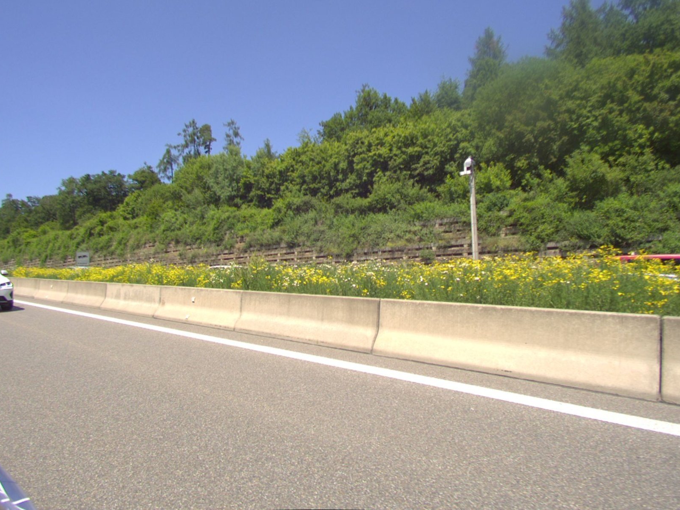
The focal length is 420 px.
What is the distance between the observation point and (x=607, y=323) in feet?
15.8

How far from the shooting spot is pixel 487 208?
29.8 m

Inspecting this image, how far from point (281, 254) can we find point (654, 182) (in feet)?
96.3

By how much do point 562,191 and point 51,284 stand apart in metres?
28.1

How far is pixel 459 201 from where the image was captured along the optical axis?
103ft

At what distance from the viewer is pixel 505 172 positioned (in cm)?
3033

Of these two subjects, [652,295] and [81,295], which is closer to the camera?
[652,295]

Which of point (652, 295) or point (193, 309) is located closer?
point (652, 295)

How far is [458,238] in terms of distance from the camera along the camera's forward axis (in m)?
30.5

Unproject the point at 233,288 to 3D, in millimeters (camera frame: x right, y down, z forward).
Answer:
(-2471, 750, 9689)

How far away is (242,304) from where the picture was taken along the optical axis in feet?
29.2

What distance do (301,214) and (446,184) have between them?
14.4 metres

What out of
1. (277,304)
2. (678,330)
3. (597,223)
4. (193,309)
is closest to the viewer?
(678,330)

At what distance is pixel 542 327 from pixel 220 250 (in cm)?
4612

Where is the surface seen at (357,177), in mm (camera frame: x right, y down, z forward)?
(1717, -7524, 42519)

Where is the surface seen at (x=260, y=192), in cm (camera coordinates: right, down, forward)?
(-986, -753, 5227)

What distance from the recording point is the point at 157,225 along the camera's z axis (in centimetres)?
5919

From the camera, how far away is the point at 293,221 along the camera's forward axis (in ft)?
139

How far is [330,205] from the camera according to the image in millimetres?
39787

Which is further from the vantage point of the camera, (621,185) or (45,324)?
(621,185)

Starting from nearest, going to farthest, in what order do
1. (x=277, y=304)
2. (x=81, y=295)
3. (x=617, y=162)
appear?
(x=277, y=304) → (x=81, y=295) → (x=617, y=162)

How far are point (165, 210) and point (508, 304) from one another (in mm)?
63323

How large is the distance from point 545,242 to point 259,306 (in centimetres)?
2319
